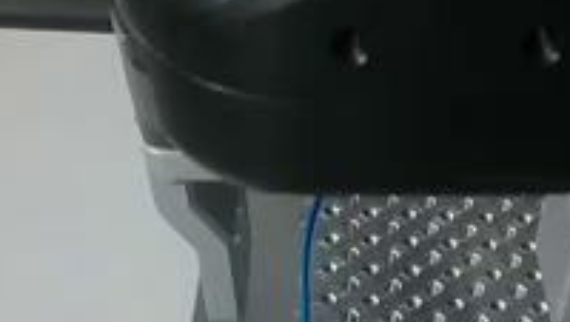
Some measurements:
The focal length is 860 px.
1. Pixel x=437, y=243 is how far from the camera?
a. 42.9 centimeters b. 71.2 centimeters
a.
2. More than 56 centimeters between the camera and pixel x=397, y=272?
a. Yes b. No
b.
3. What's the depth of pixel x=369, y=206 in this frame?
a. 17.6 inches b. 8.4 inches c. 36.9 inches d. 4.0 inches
a.
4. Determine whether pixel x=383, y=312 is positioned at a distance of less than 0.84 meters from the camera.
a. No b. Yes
b.
